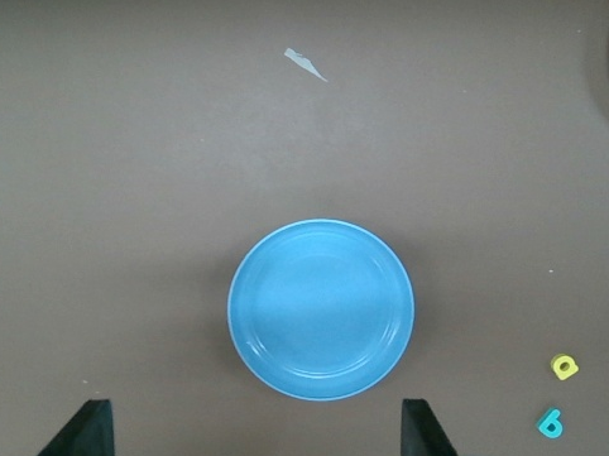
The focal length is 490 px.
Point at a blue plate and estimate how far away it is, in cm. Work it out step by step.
Position in the image: (320, 311)
Opposite edges: (228, 310), (413, 310)
Apparent size = 413 - 228 = 185 px
True size ≈ 19.8 cm
Depth = focal length · true size / apparent size = 490 · 19.8 / 185 = 52.4 cm
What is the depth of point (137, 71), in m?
0.524
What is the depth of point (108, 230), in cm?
53.9
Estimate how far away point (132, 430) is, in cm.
55.9
